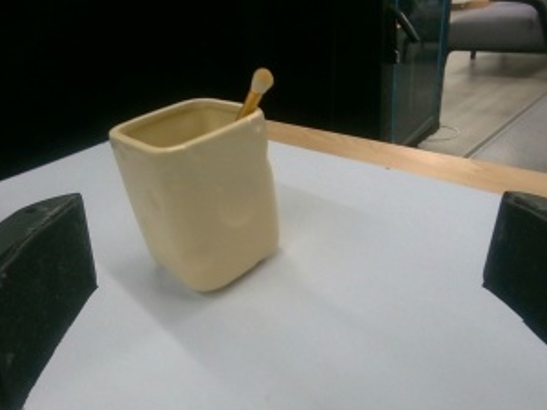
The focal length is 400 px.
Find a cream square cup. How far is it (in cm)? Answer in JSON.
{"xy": [201, 192], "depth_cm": 23.4}
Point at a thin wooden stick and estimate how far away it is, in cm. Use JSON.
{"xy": [256, 90], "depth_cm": 25.4}
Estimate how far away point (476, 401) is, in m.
0.186
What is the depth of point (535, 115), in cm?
228.4
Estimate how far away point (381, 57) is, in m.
1.485
